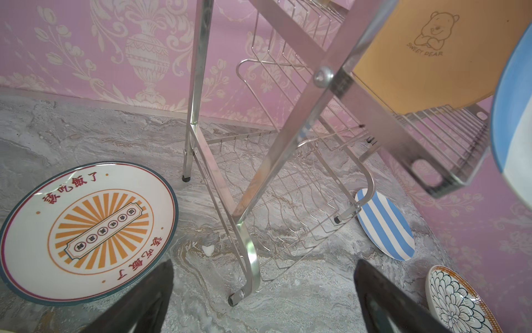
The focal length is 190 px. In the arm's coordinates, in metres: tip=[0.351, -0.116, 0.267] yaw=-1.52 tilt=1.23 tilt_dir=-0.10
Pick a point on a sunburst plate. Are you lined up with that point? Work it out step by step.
Sunburst plate: pixel (86, 231)
Going straight down, the gripper lands at: (194, 316)
Error right in the picture ≈ -0.178 m
Error up in the picture ≈ 0.088 m
Picture right, in the arm's axes = (cos(yaw), sin(yaw)) = (cos(-1.52), sin(-1.52)) = (0.051, -0.999)
Picture up, in the arm's axes = (-sin(yaw), cos(yaw)) = (0.999, 0.051)
Move = error right × picture right + error up × picture up = -0.178 × (0.051, -0.999) + 0.088 × (0.999, 0.051) = (0.079, 0.182) m
Target = tip + move = (0.351, -0.116) + (0.079, 0.182) = (0.430, 0.066) m
Length of the move = √(0.079² + 0.182²) = 0.198 m
Lined up (within 0.02 m)? 0.198 ≥ 0.02, so no
